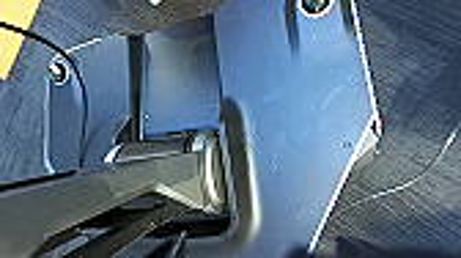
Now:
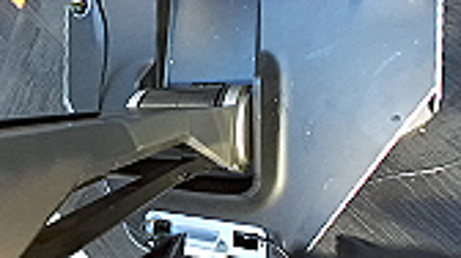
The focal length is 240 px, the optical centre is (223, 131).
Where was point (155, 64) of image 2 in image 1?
[130, 120]
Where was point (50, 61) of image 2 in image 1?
[33, 126]
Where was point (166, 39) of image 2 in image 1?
[139, 97]
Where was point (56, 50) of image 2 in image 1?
[38, 115]
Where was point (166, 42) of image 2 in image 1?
[139, 100]
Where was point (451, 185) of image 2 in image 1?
[426, 200]
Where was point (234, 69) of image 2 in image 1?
[203, 117]
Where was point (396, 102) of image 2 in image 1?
[345, 131]
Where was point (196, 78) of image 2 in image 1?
[169, 128]
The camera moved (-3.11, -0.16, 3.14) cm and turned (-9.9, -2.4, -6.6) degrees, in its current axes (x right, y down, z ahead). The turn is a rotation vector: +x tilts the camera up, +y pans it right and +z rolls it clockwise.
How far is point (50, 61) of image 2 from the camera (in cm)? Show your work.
Match in image 1: (33, 126)
Lens distortion: small
Without the rotation = (33, 126) rotated by (9.9, 2.4, 6.6) degrees = (48, 64)
Disparity in y = 64 - 61 = 3 px, too small to triangulate
Depth ≈ 91.4 cm
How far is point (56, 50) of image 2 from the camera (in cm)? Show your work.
Match in image 1: (38, 115)
Lens distortion: small
Without the rotation = (38, 115) rotated by (9.9, 2.4, 6.6) degrees = (53, 53)
Disparity in x = 53 - 56 = -3 px, too small to triangulate
Depth ≈ 89.6 cm
